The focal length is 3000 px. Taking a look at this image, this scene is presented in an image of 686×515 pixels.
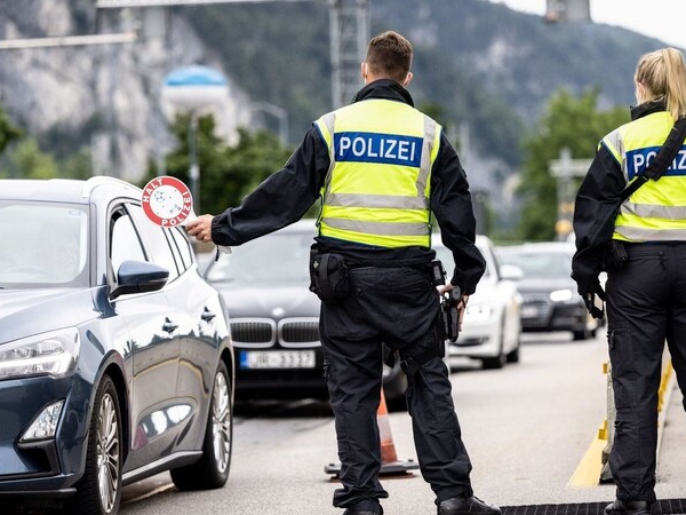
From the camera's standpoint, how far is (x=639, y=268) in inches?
489

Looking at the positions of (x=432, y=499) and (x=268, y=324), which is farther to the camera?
(x=268, y=324)

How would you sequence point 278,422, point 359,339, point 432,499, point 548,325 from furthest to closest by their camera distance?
point 548,325 → point 278,422 → point 432,499 → point 359,339

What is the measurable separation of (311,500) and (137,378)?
1695 millimetres

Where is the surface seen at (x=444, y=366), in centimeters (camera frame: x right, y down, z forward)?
(41, 44, 1218)

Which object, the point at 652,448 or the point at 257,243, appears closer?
the point at 652,448

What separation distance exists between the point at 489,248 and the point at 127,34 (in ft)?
93.3

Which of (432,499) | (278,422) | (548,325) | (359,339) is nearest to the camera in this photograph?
(359,339)

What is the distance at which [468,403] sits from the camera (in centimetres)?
2769

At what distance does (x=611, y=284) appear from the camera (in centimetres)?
1265

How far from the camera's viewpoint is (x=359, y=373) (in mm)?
12053

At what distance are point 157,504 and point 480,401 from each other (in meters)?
12.7

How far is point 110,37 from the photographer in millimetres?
63821

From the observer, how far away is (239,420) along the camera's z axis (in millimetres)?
25962

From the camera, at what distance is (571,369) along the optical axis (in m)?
36.6

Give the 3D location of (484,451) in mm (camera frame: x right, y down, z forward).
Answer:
(932, 1280, 19780)

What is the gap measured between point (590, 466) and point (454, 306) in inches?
186

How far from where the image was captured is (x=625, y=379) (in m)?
12.5

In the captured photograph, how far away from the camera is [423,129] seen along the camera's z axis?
12.1 m

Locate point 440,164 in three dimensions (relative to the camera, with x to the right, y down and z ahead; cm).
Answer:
(40, -38, 1222)

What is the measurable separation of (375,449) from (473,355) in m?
24.3

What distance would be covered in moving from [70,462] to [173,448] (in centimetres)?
307

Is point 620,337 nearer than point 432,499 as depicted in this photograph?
Yes
